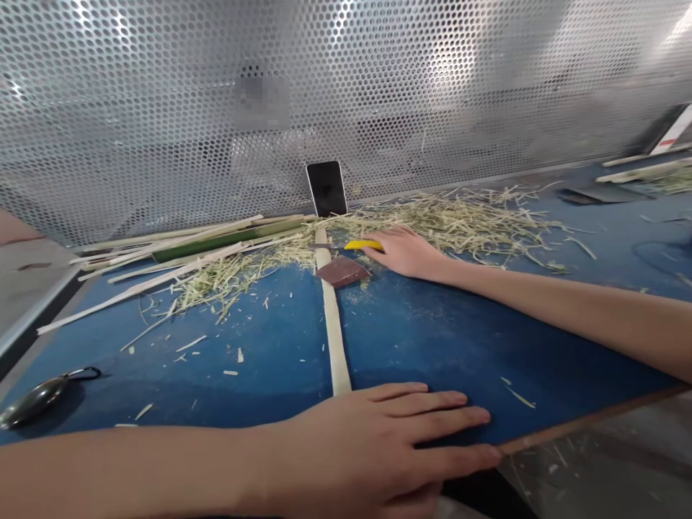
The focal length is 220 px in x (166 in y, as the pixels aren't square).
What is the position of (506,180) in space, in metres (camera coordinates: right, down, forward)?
(0.484, -0.324, 0.756)

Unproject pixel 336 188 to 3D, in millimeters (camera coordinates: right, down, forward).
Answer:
(-27, -230, 541)

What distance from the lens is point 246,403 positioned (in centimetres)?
22.2

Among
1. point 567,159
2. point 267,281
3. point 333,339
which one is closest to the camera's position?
point 333,339

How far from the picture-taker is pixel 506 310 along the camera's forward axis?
33.4 centimetres

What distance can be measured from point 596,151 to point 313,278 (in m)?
1.156

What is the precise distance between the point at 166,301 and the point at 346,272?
316 millimetres

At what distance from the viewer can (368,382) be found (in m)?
0.247

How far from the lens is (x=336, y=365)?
0.257m

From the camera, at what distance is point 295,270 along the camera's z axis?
403 millimetres

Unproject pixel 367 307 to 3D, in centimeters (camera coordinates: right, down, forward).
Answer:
(2.8, 9.3, 33.5)

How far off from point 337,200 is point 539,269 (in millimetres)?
428

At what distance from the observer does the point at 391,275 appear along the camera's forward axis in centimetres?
39.3

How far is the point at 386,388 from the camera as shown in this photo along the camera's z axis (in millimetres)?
229

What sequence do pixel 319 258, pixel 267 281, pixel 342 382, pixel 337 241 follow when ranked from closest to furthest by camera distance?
pixel 342 382 < pixel 267 281 < pixel 319 258 < pixel 337 241

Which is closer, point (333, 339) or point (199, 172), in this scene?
point (333, 339)

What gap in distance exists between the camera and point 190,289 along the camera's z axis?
1.160ft

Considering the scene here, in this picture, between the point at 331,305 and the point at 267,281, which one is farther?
the point at 267,281

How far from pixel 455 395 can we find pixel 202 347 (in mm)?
301

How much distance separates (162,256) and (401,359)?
1.661 feet

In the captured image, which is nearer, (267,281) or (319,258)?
(267,281)

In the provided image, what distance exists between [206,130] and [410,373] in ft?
1.967

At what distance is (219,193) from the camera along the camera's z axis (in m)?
0.486
